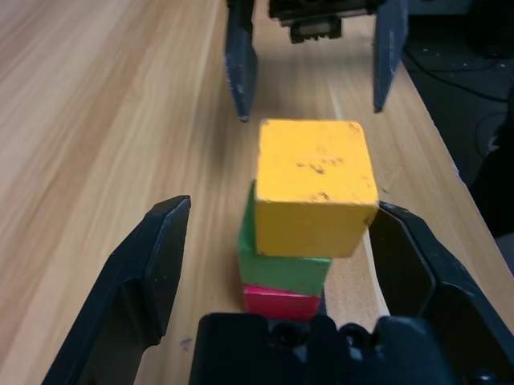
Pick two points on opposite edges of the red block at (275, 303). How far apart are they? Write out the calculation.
Real size ≈ 4.0 cm
Edges: (245, 299), (317, 310)
Apparent size = √((317 - 245)² + (310 - 299)²) = 73 px
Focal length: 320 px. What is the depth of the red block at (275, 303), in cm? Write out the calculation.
Distance from the camera = focal length · real size / apparent size = 320 · 4.0 / 73 = 17.5 cm
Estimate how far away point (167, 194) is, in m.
0.254
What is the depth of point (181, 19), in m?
0.462
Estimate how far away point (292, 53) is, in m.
0.392
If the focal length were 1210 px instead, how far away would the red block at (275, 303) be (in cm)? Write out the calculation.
Distance from the camera = focal length · real size / apparent size = 1210 · 4.0 / 73 = 66.3 cm
